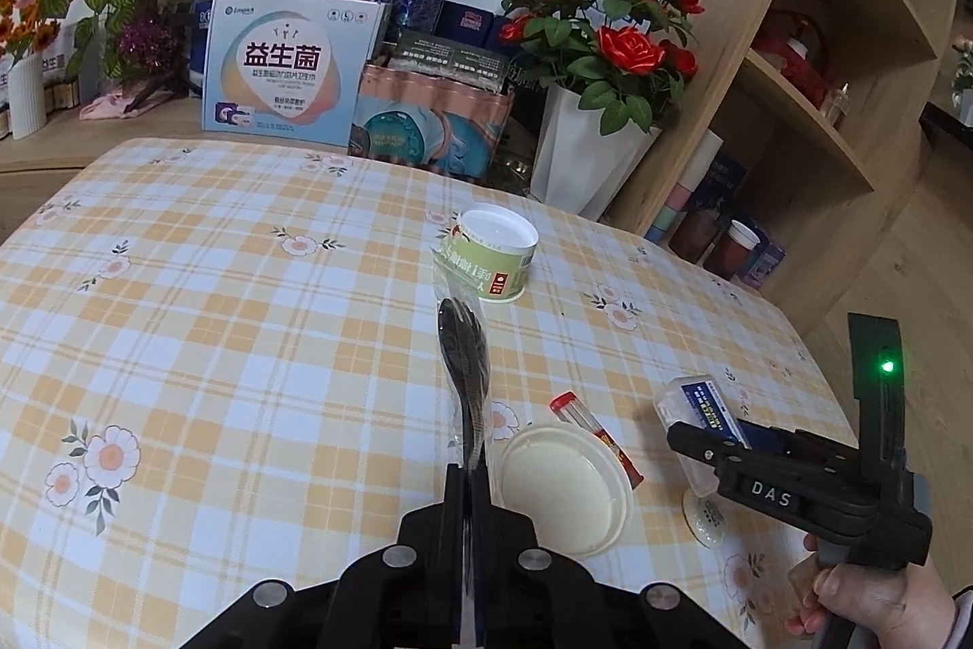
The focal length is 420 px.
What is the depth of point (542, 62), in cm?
45.6
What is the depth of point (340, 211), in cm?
37.9
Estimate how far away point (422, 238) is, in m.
0.386
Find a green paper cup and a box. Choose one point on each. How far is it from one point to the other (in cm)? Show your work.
Green paper cup: at (491, 246), depth ≈ 32.0 cm
Box: at (288, 59), depth ≈ 44.0 cm
Difference across the image ≈ 44.5 cm
Depth difference = 44.0 − 32.0 = 12.0 cm
Distance = √(difference across the image² + depth difference²) = √(44.5² + 12.0²) = 46.1 cm
